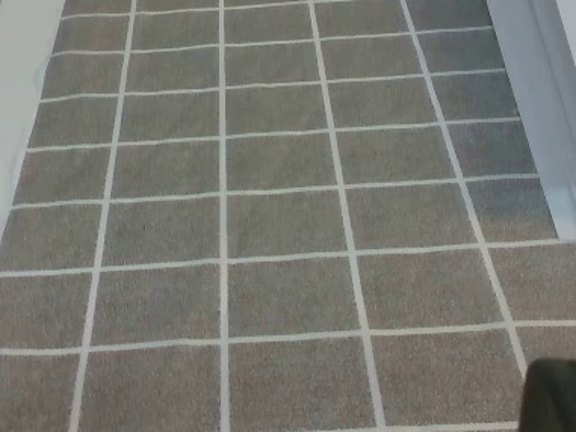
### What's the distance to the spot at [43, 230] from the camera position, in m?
roughly 0.380 meters

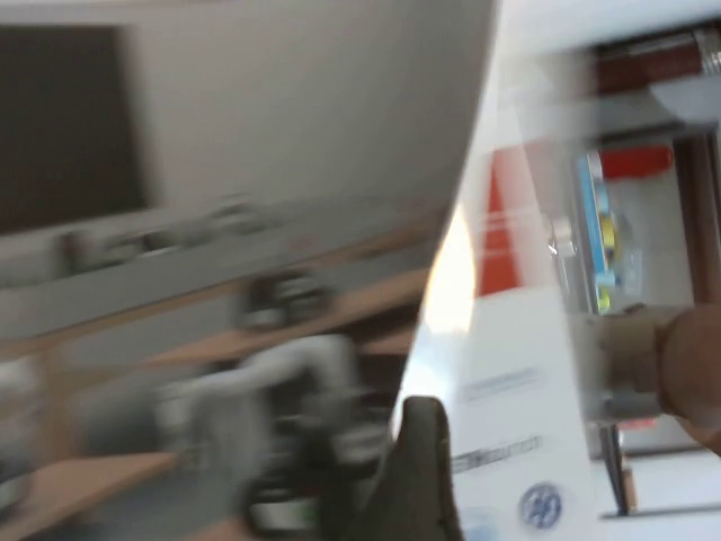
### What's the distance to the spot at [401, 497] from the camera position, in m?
roughly 0.081 meters

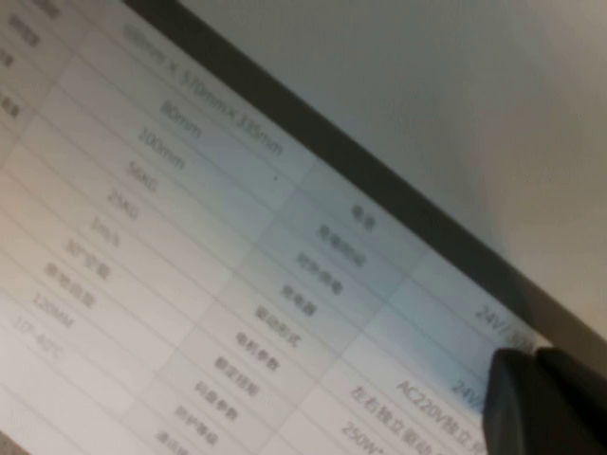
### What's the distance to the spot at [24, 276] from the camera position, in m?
roughly 0.138 meters

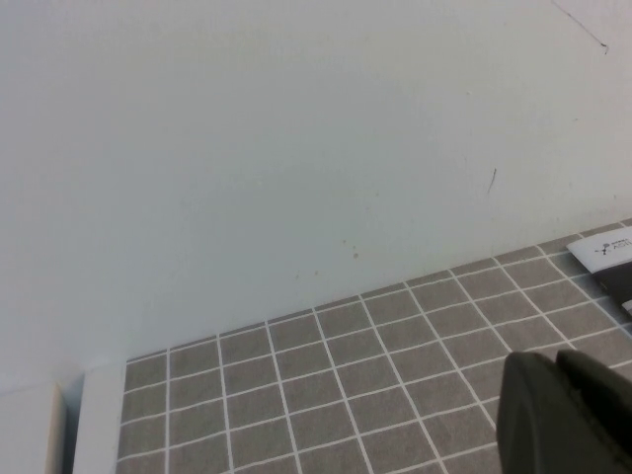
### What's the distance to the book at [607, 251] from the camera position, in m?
roughly 0.644 meters

